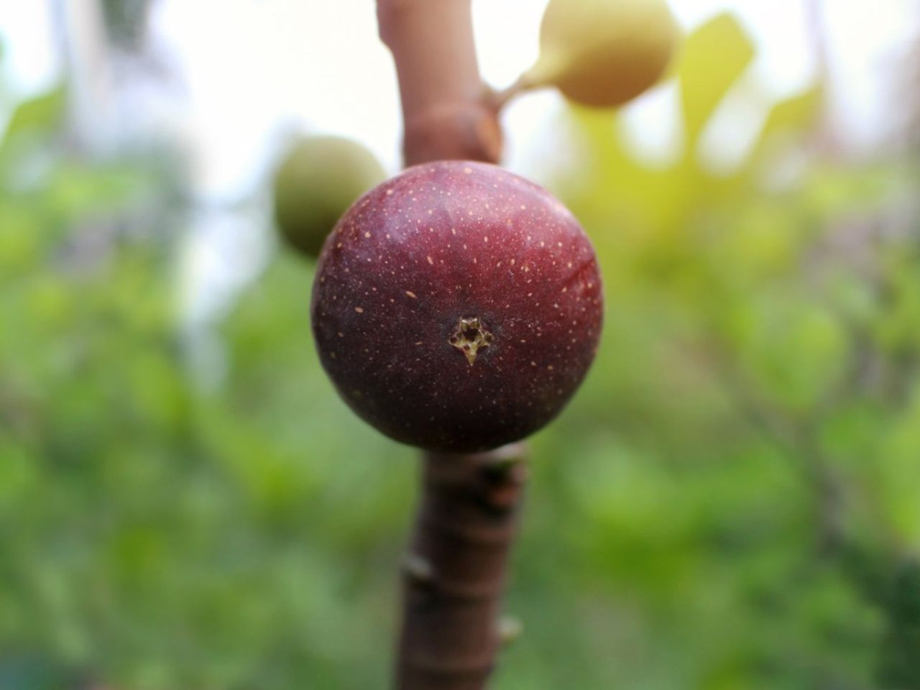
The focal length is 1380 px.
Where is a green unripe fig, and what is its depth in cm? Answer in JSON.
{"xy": [320, 187], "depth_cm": 28.6}
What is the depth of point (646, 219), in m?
0.377
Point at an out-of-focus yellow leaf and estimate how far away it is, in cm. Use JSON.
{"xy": [710, 70], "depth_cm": 33.5}
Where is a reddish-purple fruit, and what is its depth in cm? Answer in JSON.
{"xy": [458, 307], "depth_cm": 20.7}
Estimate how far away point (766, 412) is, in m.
0.369
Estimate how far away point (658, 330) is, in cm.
38.7
